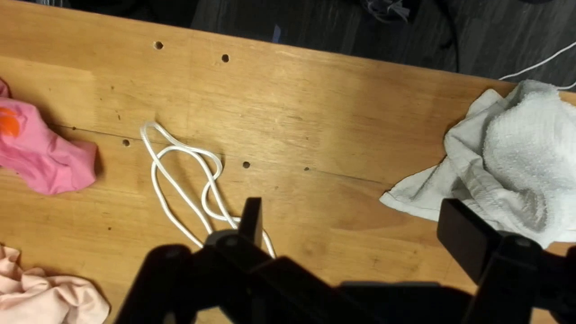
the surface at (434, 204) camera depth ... 41.2 centimetres
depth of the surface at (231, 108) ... 40.9 centimetres
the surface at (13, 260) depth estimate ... 49.1 centimetres
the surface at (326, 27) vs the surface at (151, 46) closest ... the surface at (151, 46)
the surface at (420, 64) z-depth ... 127.9 centimetres
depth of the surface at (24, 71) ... 41.7 centimetres
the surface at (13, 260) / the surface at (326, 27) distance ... 116.2 centimetres
